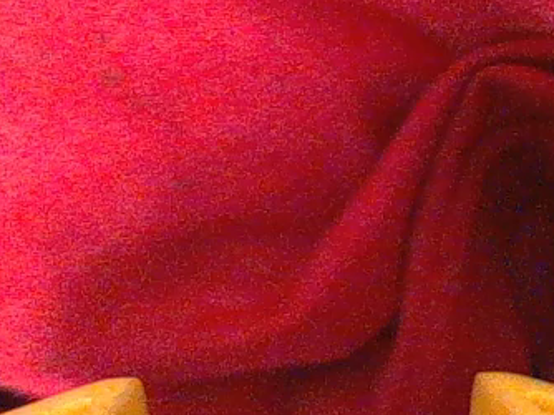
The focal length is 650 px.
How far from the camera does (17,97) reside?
106 millimetres

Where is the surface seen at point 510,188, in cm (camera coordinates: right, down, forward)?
(4.1, -0.3, 11.2)

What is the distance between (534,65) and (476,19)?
1.2cm

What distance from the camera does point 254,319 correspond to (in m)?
0.11

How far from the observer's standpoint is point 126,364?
0.357 ft

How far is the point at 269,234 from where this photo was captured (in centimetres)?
11.3

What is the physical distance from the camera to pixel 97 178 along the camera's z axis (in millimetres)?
106

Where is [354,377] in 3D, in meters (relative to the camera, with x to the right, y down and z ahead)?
(0.014, 0.030, 0.115)

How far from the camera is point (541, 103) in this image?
103 millimetres

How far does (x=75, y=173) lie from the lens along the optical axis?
10.6cm

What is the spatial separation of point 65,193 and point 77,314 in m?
0.02

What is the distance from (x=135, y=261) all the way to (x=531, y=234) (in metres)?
0.07

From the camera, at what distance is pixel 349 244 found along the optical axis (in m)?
0.11

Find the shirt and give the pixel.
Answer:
(264,93)
